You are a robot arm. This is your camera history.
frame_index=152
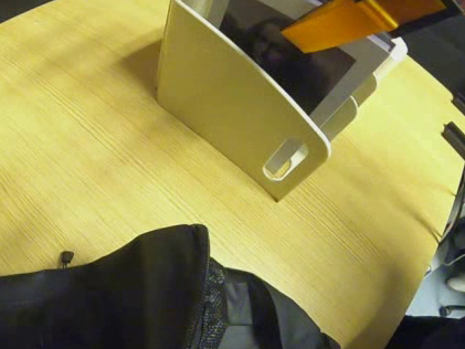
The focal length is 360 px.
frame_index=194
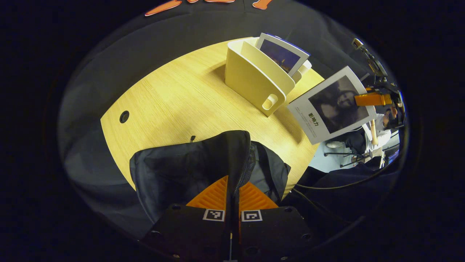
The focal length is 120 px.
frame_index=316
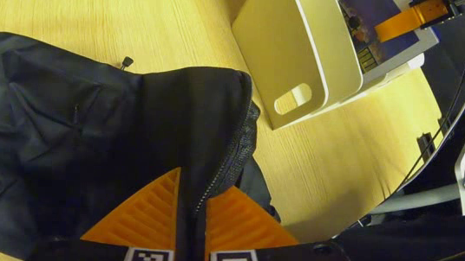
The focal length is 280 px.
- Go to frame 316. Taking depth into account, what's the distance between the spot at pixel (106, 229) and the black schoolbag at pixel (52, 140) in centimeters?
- It's about 23.2 centimeters.
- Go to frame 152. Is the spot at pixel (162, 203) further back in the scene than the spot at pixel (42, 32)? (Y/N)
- N
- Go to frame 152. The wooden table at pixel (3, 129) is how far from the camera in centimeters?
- The camera is 36.3 centimeters from the wooden table at pixel (3, 129).
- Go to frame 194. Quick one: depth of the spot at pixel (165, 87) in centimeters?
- Depth: 36.6 centimeters.
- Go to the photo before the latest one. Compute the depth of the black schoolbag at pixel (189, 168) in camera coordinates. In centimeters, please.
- About 27.6 centimeters.
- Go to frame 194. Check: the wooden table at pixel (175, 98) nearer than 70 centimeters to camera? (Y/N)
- Y
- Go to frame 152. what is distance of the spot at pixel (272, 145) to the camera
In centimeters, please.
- The spot at pixel (272, 145) sits about 37.2 centimeters away.
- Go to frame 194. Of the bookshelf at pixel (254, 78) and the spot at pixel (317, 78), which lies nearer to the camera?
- The bookshelf at pixel (254, 78) is in front.
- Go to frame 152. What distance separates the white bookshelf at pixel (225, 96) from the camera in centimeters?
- 36.1 centimeters.
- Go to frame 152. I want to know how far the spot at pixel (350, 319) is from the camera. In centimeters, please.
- Roughly 40.0 centimeters.
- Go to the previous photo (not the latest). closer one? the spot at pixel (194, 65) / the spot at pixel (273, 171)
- Closer: the spot at pixel (273, 171)
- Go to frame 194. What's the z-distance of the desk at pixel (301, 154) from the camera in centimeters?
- Its depth is about 38.0 centimeters.
